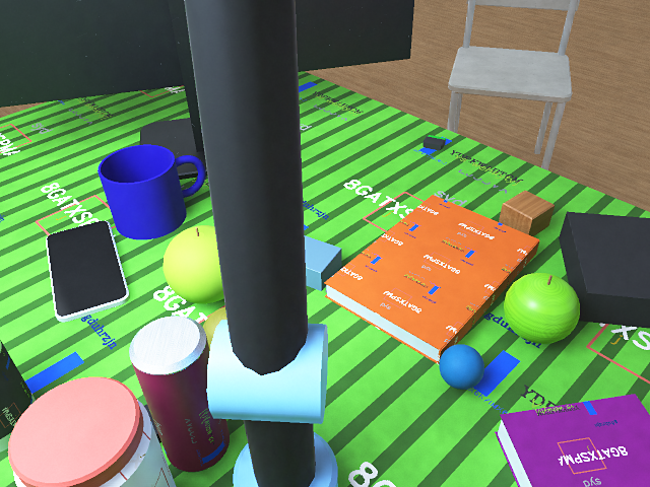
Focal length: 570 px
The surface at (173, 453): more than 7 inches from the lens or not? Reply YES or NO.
YES
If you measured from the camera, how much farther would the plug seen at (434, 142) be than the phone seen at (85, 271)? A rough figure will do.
8 inches
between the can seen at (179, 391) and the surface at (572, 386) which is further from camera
the surface at (572, 386)
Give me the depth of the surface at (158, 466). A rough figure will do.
15 inches
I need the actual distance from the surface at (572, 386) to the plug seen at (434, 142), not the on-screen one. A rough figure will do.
17 inches
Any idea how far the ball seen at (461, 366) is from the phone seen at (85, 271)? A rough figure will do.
17 inches
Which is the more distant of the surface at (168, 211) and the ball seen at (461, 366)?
the surface at (168, 211)
